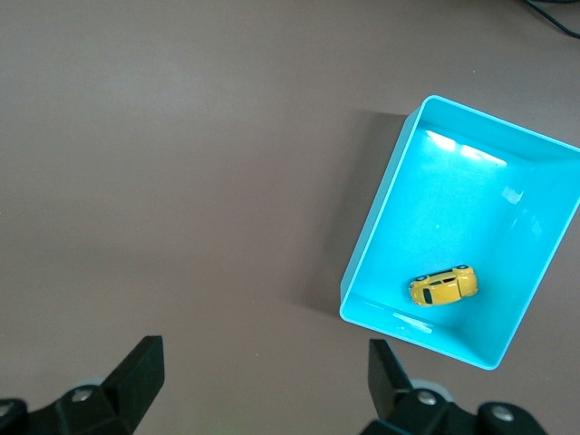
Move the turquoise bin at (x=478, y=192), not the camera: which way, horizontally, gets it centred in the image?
Left
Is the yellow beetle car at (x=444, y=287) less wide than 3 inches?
Yes
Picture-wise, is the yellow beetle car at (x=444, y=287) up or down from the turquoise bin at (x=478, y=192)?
Down
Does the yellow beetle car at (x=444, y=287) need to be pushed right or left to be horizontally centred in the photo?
Left
